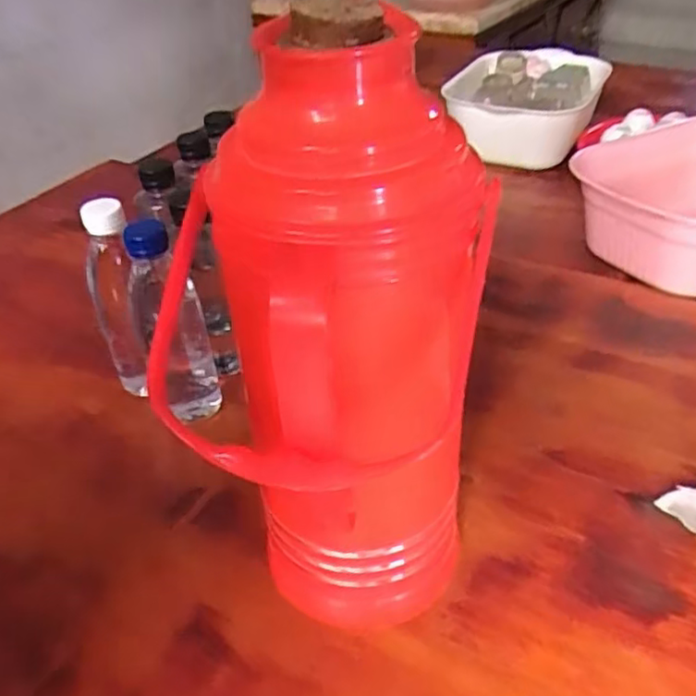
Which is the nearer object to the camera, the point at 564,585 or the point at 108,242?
the point at 564,585

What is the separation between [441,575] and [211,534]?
0.17 m

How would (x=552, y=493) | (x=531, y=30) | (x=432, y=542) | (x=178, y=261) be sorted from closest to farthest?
(x=178, y=261) → (x=432, y=542) → (x=552, y=493) → (x=531, y=30)

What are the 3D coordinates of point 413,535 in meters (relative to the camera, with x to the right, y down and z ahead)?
(0.039, 0.110, 0.386)

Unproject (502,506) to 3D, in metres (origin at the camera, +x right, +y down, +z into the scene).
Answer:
(0.118, 0.122, 0.502)

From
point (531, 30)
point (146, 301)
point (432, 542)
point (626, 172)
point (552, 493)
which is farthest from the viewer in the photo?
point (531, 30)

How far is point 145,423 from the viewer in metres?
0.59

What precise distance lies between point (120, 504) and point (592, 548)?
358mm

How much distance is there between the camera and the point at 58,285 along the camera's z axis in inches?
30.30

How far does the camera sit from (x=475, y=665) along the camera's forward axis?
1.340ft

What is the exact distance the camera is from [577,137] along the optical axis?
1029 mm

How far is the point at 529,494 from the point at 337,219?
13.28 inches

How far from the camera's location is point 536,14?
245.0 centimetres

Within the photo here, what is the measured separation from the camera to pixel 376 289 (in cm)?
27.2

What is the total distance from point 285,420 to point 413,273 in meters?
0.10

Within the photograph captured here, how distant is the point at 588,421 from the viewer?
0.57 metres

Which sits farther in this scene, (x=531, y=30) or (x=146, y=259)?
(x=531, y=30)

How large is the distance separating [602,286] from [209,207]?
21.89 inches

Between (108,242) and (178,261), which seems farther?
(108,242)

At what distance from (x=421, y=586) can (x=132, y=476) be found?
0.26m

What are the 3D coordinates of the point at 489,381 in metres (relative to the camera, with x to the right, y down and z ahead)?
(0.133, 0.031, 0.618)

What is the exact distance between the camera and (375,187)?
25.5 cm

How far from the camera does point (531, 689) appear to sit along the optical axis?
39.6 centimetres
